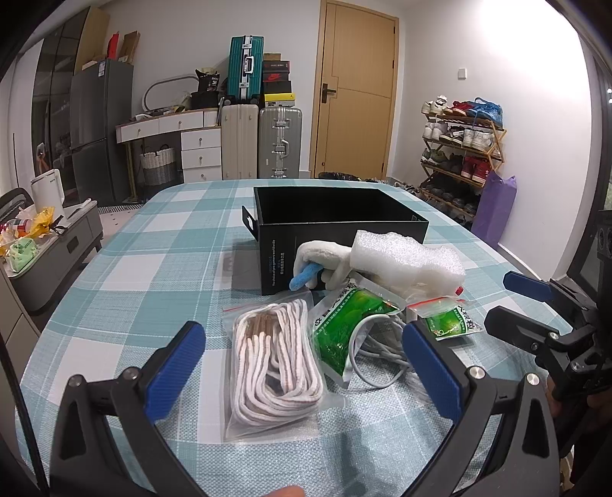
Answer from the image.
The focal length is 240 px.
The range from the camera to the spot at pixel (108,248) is 26.8 cm.
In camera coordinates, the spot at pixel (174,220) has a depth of 36.3 cm.
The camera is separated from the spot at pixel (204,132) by 159.4 cm.
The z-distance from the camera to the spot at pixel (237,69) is 137.7 cm.
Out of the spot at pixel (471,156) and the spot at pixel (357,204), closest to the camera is the spot at pixel (357,204).
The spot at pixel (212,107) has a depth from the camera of 154.4 cm.
